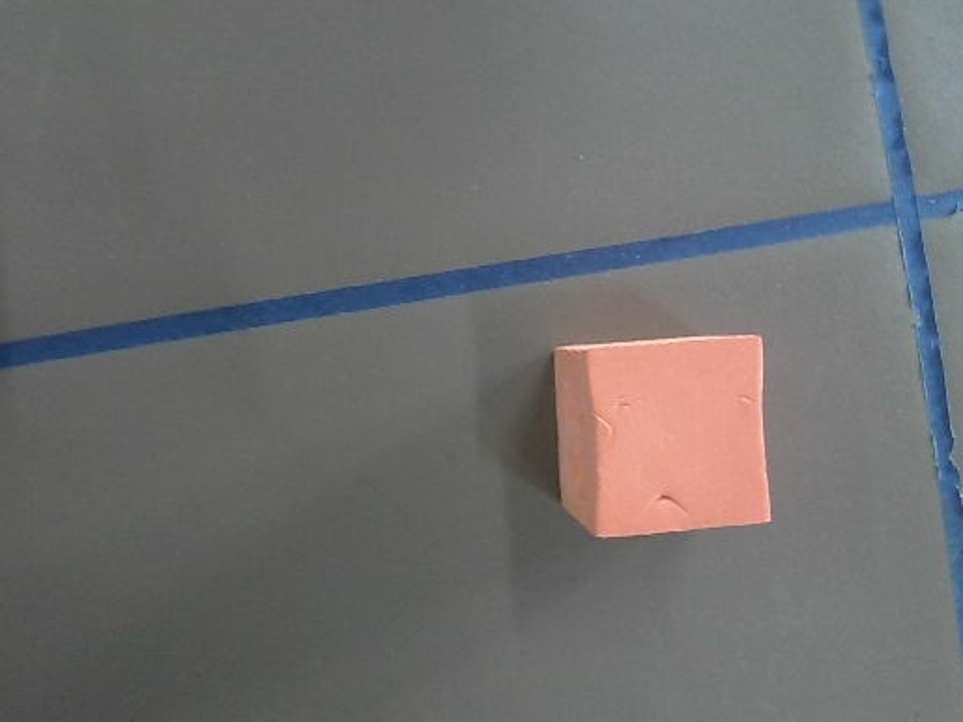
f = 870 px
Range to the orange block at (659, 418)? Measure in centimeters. 27.3
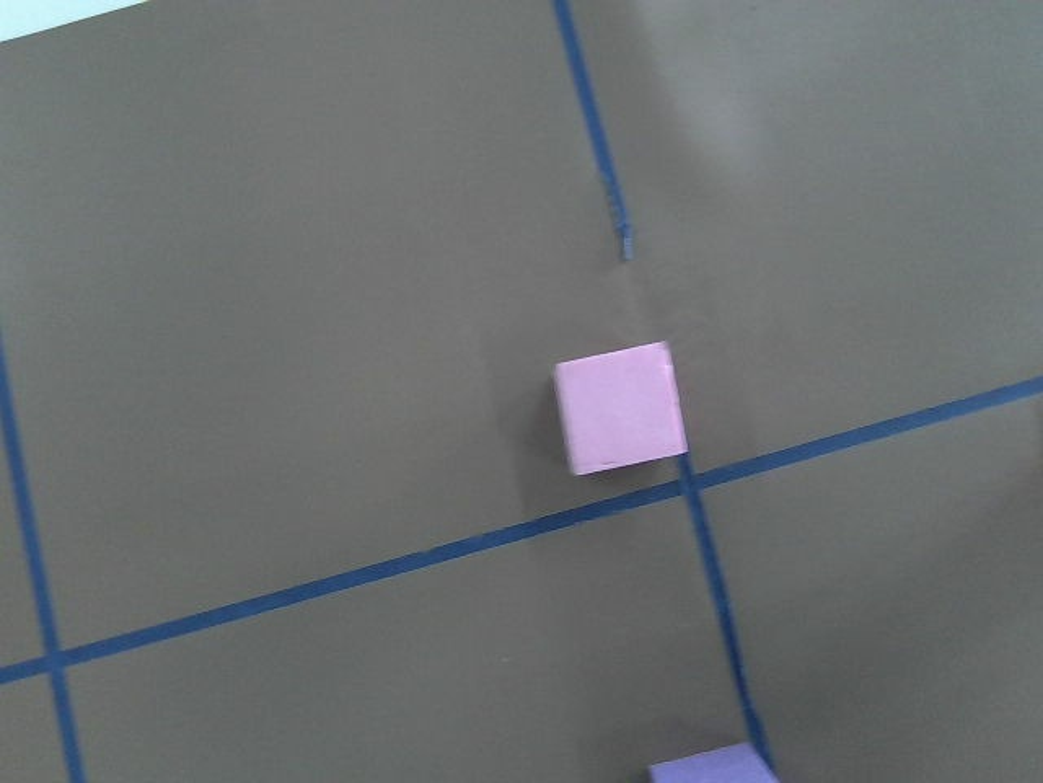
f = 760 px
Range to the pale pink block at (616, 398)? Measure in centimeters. 39.2
